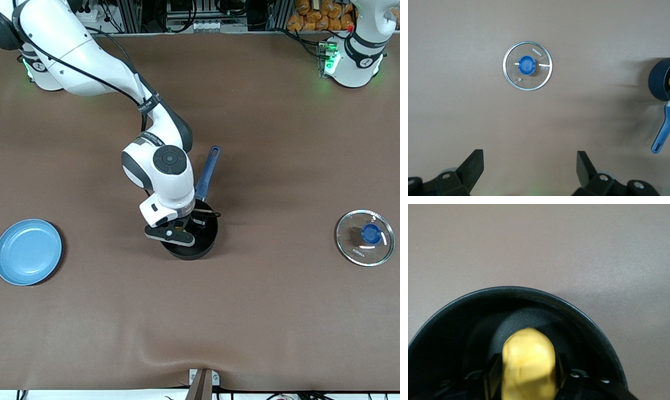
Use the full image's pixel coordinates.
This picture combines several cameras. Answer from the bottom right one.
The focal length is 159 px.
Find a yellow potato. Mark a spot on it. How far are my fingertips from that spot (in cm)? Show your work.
Where the fingertips would meet: at (529, 360), depth ~ 16.4 cm
Yellow potato: at (529, 361), depth ~ 13.8 cm
Forward = object depth - fingertip depth = 13.8 - 16.4 = -2.6 cm
Right of the fingertips ~ 0.2 cm
Down from the fingertips ~ -0.8 cm
Straight-line distance = sqrt(forward**2 + right**2 + down**2) = sqrt((-2.6)**2 + 0.2**2 + (-0.8)**2) = 2.7 cm
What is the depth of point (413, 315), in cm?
20.5
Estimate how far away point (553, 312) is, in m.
0.180
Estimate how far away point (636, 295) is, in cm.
19.1
